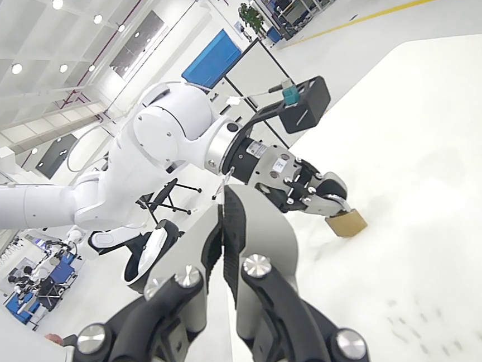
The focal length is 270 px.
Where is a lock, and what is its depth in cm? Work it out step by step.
Position in the image: (347, 223)
Opposite edges: (332, 229), (363, 219)
Size in the image = sqrt((363 - 332)^2 + (229 - 219)^2) = 33 px
Actual size ≈ 3.9 cm
Depth = focal length * actual size / size in the image = 270 * 3.9 / 33 = 31.9 cm
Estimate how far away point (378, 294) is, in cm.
26.7
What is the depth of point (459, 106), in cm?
33.8
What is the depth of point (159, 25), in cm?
551.9
